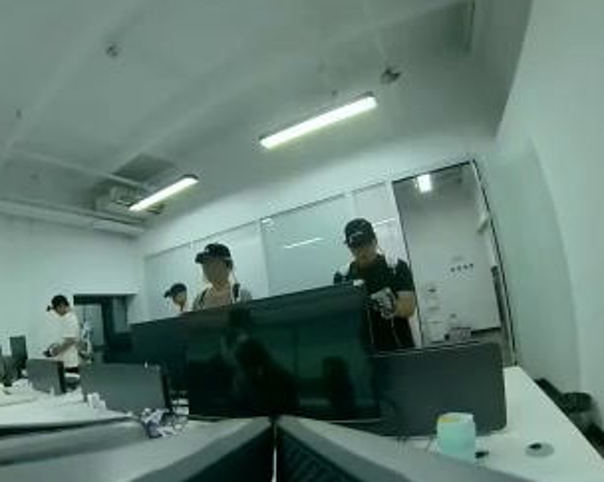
Can you tell me whether the spot at (221, 163) or the spot at (60, 385) is closer to the camera?

Pretty sure it's the spot at (60, 385).

what's the real distance the spot at (151, 22) to the spot at (308, 195)
No need to be exact.

~235 cm

What is the distance between the camera and the spot at (402, 360)? No need to be exact.

It's about 74 cm away.

